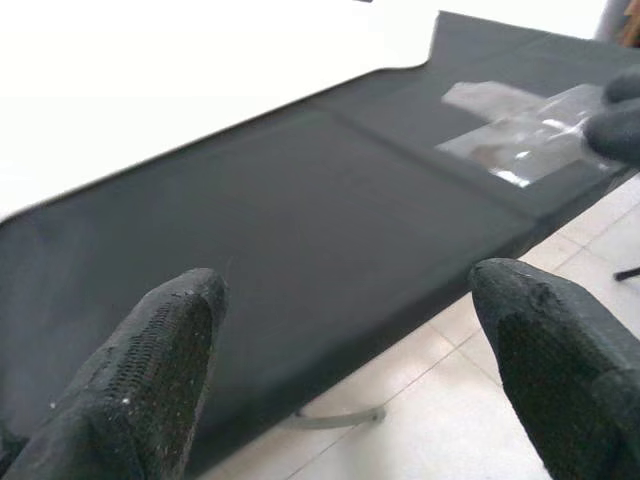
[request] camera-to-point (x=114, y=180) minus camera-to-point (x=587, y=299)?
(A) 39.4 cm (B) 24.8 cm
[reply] (B)
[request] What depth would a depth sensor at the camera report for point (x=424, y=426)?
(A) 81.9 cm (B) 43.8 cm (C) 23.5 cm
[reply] (A)
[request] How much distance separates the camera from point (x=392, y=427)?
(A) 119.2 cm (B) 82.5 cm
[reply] (B)
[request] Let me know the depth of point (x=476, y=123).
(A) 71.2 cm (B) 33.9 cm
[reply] (B)
